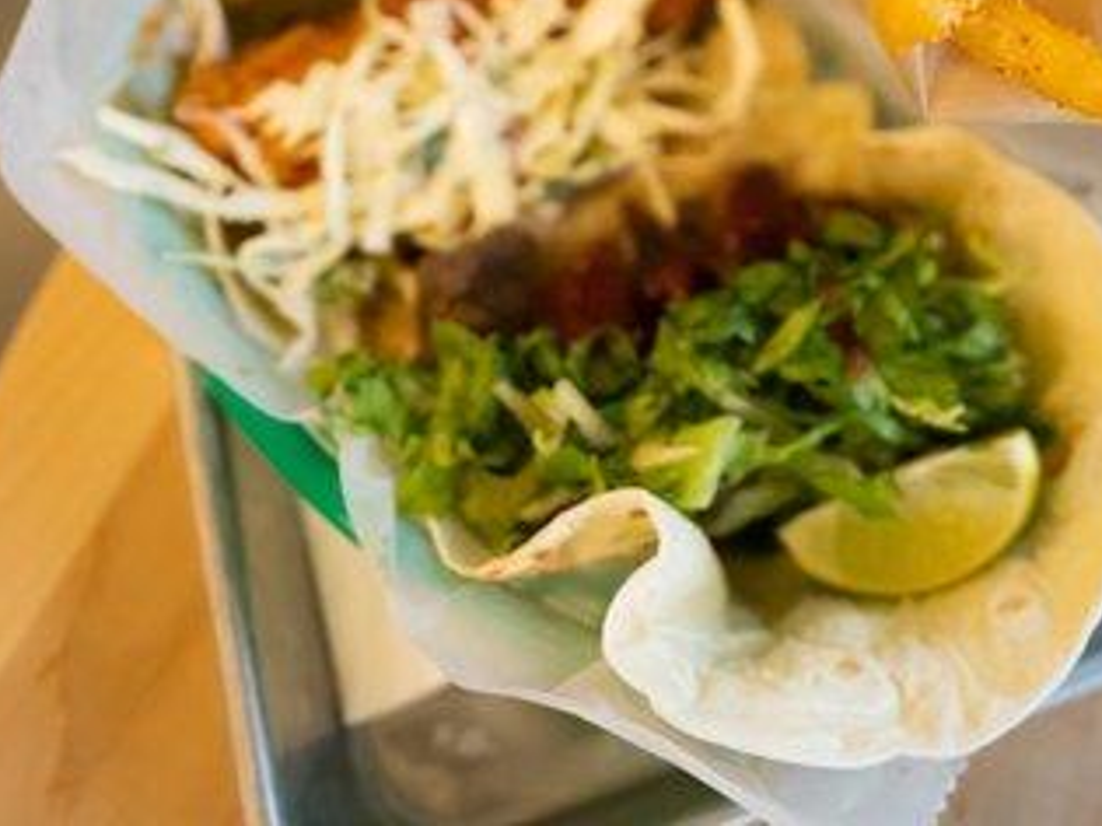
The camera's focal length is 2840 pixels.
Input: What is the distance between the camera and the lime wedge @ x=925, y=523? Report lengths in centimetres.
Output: I'd estimate 52.0 centimetres.
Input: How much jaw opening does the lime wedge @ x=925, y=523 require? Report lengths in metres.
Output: Best guess: 0.023 metres.
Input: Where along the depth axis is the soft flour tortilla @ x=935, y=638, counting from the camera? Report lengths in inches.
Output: Roughly 20.3 inches.
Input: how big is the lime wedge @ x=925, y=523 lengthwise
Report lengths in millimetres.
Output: around 46 millimetres
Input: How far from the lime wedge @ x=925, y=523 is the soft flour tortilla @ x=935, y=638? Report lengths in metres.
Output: ~0.021 metres
